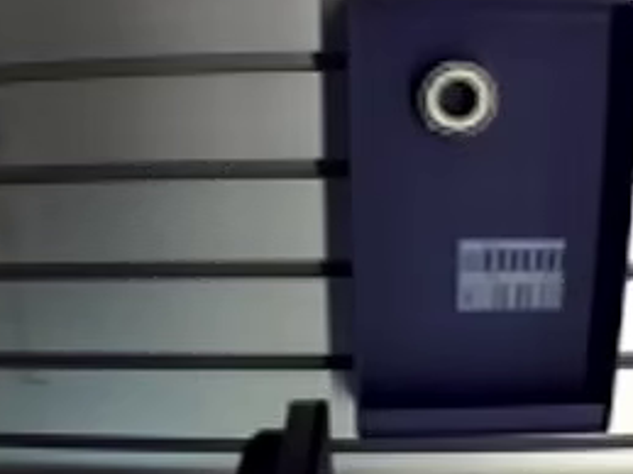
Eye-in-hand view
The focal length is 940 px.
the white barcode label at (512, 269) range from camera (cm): 44.4
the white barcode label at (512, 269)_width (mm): 35
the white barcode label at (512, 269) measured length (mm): 51
